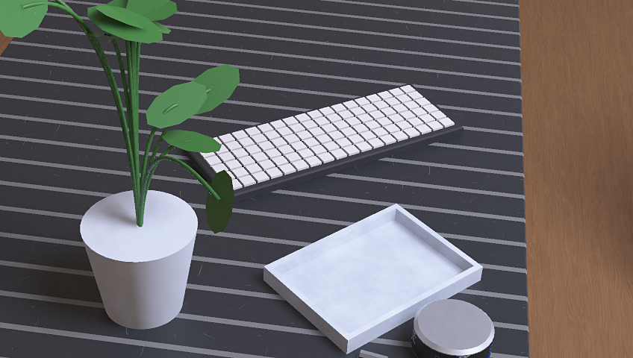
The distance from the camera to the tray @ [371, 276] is 1.28 m.
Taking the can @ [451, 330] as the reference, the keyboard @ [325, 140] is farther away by 0.31 m.
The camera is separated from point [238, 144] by 1.46 m.
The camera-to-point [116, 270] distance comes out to 1.13 m.
